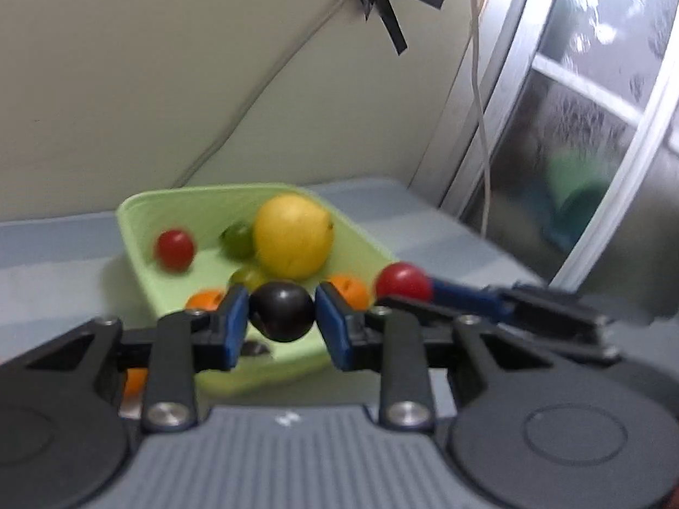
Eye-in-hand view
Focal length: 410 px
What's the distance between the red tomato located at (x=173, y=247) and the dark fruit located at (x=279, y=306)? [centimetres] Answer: 17.8cm
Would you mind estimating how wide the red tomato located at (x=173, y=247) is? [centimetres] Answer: 3.1cm
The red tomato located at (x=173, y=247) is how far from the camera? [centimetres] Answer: 29.1cm
